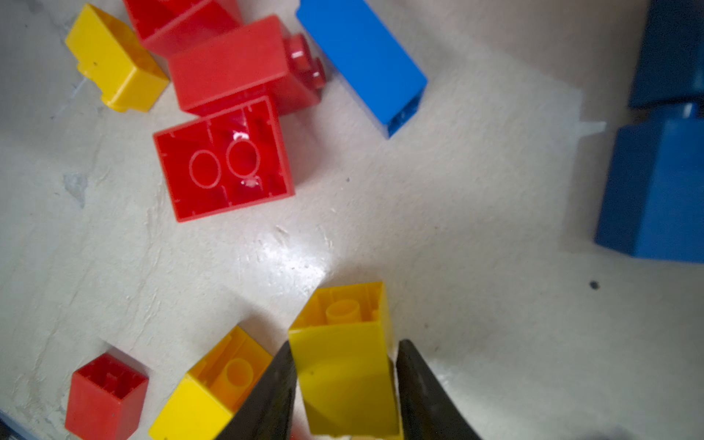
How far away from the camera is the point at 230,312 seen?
0.125 m

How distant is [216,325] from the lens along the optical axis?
127 mm

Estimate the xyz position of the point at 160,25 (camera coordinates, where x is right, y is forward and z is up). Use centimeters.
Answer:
(-6.9, 9.0, 6.5)

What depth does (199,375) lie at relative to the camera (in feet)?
0.315

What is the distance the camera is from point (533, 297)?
0.098 meters

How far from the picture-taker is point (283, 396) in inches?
2.92

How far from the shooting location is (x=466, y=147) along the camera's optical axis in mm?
94

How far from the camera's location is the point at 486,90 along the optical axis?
90 mm

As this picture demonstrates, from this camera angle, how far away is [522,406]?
0.105 metres

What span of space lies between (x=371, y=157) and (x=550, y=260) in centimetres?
7.8

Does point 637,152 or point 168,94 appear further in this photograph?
point 168,94

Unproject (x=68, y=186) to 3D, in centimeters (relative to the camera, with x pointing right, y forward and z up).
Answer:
(-15.0, 13.2, 1.5)

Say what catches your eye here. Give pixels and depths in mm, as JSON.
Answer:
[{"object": "upturned yellow lego", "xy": [342, 366], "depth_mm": 81}]

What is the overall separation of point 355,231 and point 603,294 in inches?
3.81

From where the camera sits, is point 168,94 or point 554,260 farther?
point 168,94

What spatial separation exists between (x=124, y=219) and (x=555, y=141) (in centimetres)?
19.7

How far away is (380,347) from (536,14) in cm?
11.7
